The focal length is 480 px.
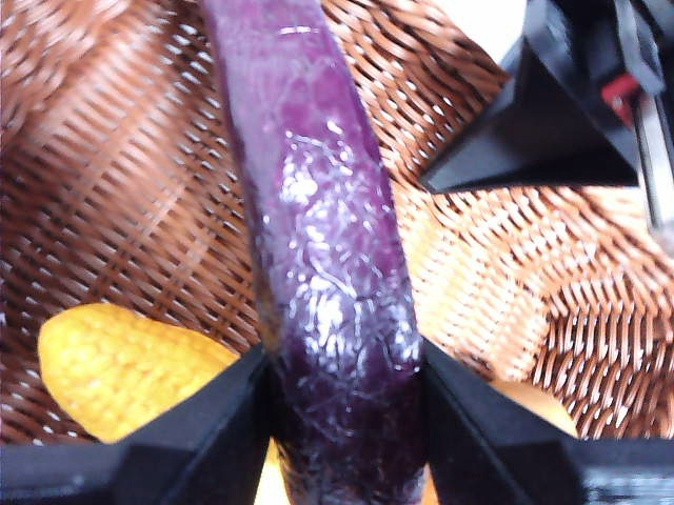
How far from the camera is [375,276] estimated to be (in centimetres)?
9.0

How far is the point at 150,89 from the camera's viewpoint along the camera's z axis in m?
0.200

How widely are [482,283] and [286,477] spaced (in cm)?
17.7

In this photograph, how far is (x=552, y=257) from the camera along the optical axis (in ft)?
0.738

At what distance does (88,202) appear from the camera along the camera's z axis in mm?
185

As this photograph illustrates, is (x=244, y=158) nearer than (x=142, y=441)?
No

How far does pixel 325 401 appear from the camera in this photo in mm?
87

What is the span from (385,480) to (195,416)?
3.9cm

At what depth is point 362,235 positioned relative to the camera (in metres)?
0.090

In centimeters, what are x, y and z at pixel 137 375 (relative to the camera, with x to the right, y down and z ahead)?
(-6.8, 4.0, 15.8)

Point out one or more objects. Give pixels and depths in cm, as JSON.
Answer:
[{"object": "glossy purple eggplant", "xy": [325, 263], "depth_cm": 8.8}, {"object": "yellow corn cob", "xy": [116, 369], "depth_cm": 15.7}, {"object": "basket", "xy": [126, 159], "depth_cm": 19.3}]

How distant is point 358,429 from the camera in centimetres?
8.9

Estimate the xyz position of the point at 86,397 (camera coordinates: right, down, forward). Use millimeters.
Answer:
(-83, 46, 154)

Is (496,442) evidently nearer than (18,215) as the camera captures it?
Yes

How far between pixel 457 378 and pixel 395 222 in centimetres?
3.3

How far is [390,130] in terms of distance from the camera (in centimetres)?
22.2

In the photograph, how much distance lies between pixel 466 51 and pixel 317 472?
16.2cm

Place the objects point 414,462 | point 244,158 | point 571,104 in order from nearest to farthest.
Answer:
point 414,462
point 244,158
point 571,104
